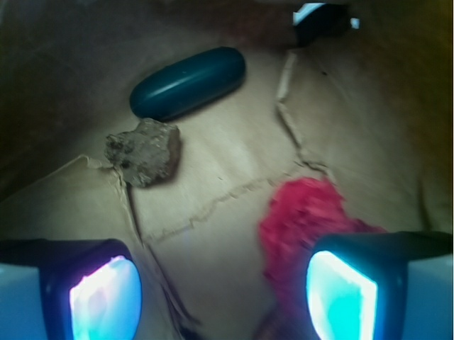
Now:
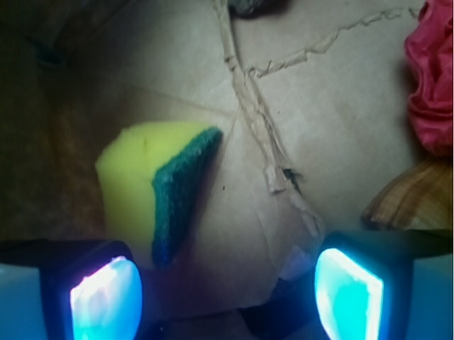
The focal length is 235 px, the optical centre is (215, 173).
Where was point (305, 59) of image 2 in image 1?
[192, 227]
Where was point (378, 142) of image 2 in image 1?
[251, 289]
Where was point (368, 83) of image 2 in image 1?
[239, 243]
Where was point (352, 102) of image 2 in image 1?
[229, 259]
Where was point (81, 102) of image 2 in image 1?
out of view
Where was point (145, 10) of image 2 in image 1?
[51, 182]
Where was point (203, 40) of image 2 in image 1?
[106, 211]
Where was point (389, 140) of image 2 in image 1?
[259, 286]
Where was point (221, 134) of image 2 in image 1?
hidden
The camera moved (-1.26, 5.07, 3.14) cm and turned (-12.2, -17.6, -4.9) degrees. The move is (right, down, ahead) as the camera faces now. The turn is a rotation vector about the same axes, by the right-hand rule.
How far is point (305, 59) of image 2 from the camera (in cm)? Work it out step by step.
Match in image 1: (192, 227)
Lens distortion: small
Corrected for the turn = (192, 227) rotated by (12.2, 17.6, 4.9) degrees = (262, 177)
Parallax in y = 177 - 59 = 118 px
Pixels from centre = 177 - 173 = 4 px
Depth = (focal length * move down - pixels from centre * move ahead) / parallax = (235 * 5.07 - 4 * 3.14) / 118 = (1191.45 - 12.56) / 118 = 1178.89 / 118 = 10.0 cm
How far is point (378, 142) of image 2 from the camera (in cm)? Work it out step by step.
Match in image 1: (251, 289)
Lens distortion: too large to triangulate
Estimated depth ≈ 9.1 cm
